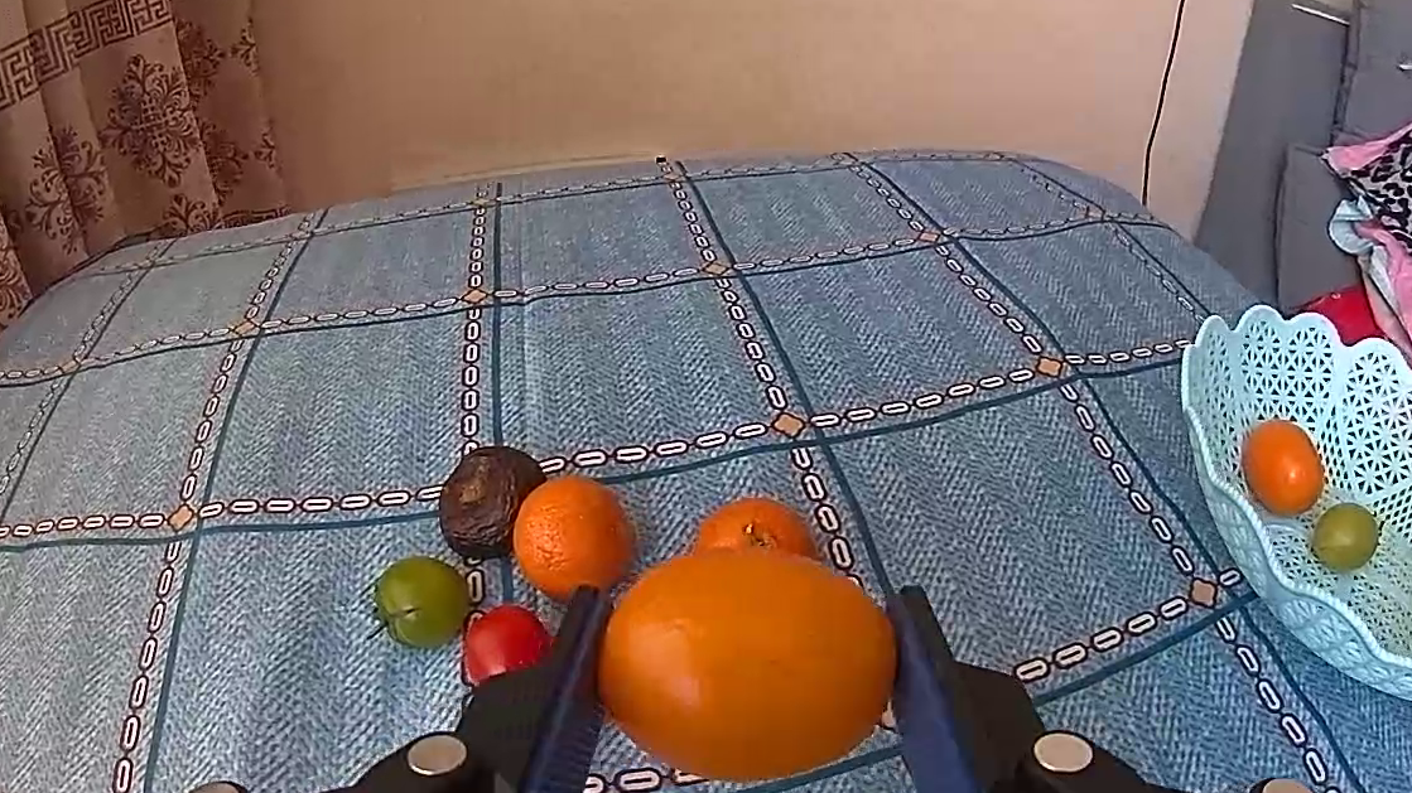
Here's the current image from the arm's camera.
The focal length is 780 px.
**If you number the objects in this photo along a horizontal line so that the large orange located at (741, 666) gets a larger number than the dark fruit located at (488, 483), do you start counting from the right or left?**
Left

**If I poke the left side of the green fruit located at (419, 598), as seen in the image, does it move closer to the large orange located at (741, 666)?**
Yes

**With equal real widths, which would appear wider in the image: the dark fruit located at (488, 483) or the large orange located at (741, 666)?**
The large orange

**To slide the green fruit located at (419, 598) away from the centre of the photo, which side of it should I push, right or left?**
Right

**Suppose the planner flips the frame vertically. Which side, right or left, holds the dark fruit located at (488, 483)?**
Left

